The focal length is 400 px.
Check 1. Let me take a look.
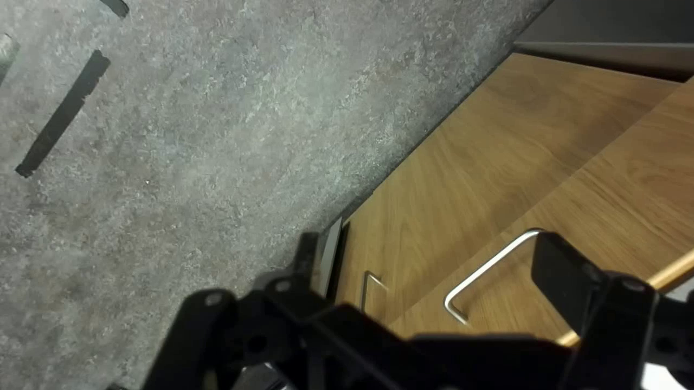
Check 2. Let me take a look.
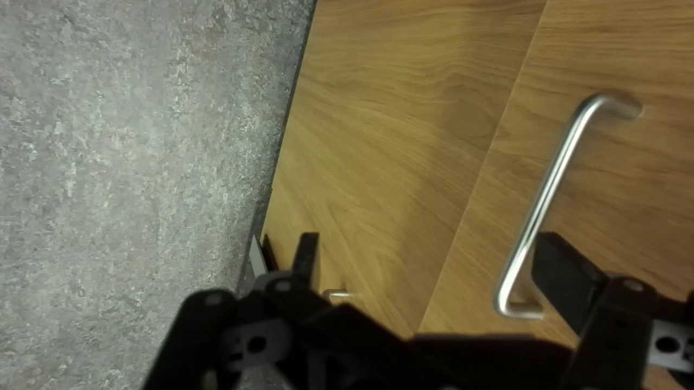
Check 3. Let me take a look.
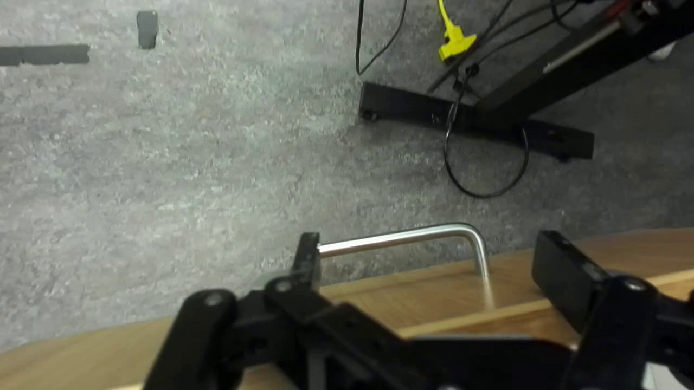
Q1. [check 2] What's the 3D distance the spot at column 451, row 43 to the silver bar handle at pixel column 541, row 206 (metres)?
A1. 0.205 m.

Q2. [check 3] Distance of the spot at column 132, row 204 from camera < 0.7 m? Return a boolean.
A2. False

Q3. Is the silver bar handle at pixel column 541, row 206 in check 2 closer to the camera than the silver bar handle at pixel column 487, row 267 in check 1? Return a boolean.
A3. True

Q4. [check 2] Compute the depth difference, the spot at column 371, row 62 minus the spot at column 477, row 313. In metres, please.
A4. 0.243 m.

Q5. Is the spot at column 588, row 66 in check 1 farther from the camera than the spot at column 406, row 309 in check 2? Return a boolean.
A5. True

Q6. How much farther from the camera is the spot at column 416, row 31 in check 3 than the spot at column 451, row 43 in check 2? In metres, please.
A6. 0.696 m.

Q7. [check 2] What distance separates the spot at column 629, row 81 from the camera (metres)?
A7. 0.183 m.

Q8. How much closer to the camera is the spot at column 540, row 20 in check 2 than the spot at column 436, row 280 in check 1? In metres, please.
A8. 0.246 m.

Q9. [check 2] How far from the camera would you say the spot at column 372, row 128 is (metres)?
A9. 0.464 m.

